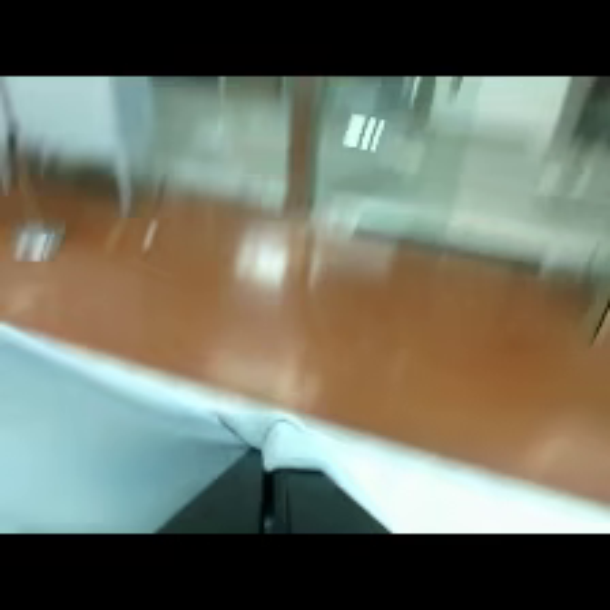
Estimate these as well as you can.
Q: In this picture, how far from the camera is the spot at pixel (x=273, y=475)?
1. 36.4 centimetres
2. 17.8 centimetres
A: 2
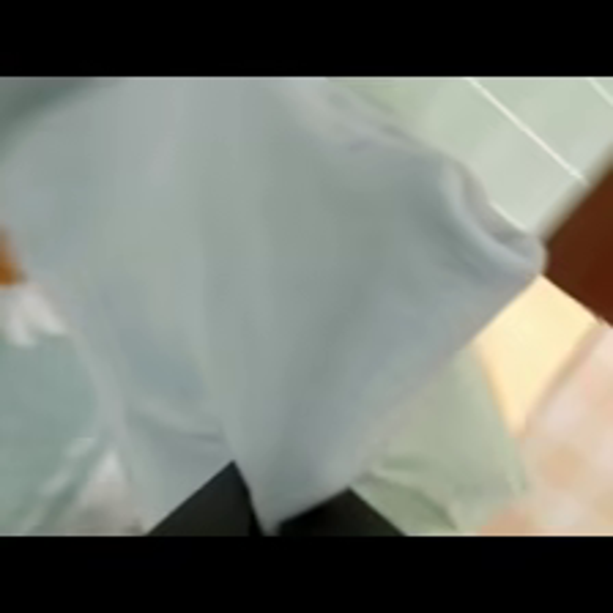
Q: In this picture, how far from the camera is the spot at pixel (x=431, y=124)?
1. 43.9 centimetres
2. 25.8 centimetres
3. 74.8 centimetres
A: 1
